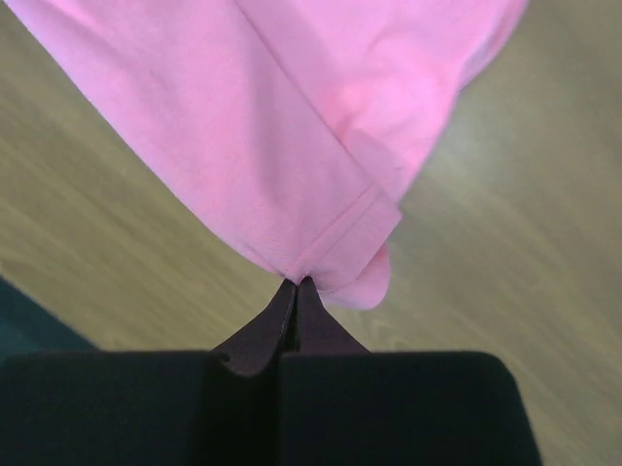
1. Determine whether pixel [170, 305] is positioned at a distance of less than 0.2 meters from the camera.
no
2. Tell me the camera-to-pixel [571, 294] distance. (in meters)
0.279
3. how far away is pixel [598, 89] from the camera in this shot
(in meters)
0.225
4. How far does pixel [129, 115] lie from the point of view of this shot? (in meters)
0.207
